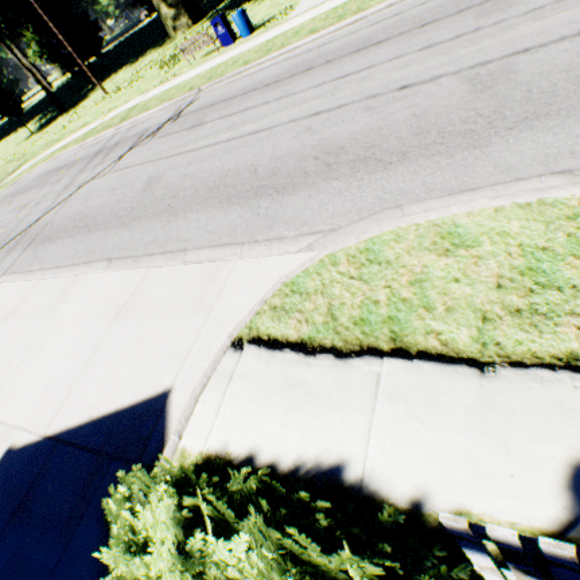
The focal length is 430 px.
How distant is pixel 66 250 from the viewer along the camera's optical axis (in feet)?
34.9

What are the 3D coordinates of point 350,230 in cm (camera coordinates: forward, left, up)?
(589, -80, 83)

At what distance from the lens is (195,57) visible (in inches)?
794

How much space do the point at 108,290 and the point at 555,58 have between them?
8230 mm

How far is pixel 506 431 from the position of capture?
3467 millimetres

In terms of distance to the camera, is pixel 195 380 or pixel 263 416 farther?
pixel 195 380

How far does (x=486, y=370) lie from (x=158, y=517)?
117 inches

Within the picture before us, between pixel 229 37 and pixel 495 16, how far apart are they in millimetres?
12960

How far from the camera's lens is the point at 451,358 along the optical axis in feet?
13.2

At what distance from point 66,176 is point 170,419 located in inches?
587

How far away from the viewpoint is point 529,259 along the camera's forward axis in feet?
14.1

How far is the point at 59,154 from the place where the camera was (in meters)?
20.1

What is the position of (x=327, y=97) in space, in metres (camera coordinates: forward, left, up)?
(9.17, -0.80, 4.24)

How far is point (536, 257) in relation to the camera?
4261mm

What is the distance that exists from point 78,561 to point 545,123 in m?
7.32

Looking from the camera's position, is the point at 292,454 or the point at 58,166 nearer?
the point at 292,454

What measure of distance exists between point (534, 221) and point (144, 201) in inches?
337

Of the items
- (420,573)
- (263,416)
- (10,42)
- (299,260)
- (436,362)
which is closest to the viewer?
(420,573)

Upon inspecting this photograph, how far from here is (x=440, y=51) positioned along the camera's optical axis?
318 inches

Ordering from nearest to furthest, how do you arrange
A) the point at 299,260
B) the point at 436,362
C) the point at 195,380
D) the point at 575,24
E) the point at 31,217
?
the point at 436,362
the point at 195,380
the point at 299,260
the point at 575,24
the point at 31,217

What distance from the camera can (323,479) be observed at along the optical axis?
3837 mm

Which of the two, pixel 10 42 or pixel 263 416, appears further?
pixel 10 42

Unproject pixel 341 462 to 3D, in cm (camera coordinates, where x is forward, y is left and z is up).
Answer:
(387, -41, -143)
